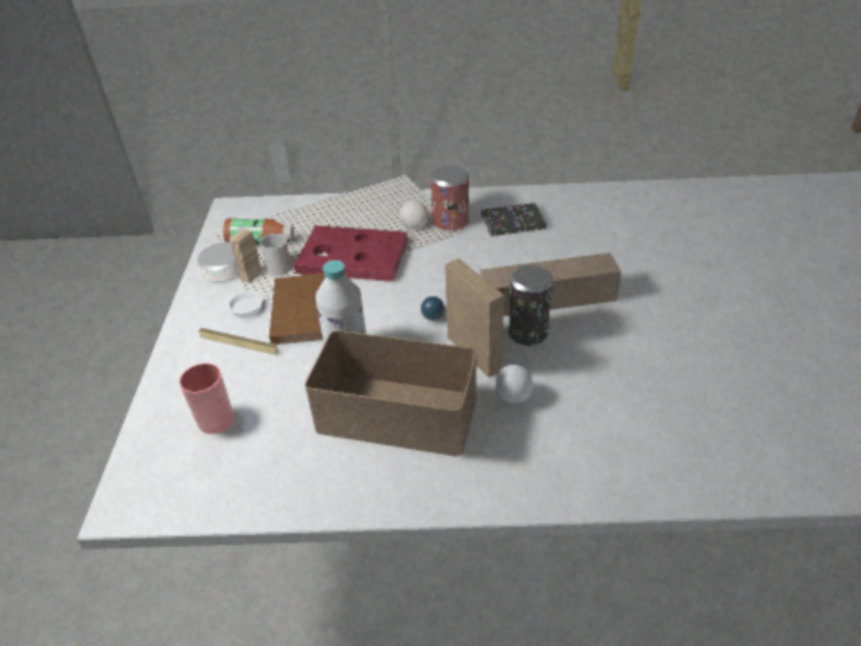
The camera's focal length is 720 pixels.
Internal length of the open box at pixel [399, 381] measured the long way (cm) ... 22.0 cm
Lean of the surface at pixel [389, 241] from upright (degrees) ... 89 degrees
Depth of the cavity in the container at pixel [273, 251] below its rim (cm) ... 5.7 cm
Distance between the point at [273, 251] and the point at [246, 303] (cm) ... 10.6 cm
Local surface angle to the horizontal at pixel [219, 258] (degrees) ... 2 degrees
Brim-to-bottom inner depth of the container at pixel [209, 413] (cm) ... 9.0 cm
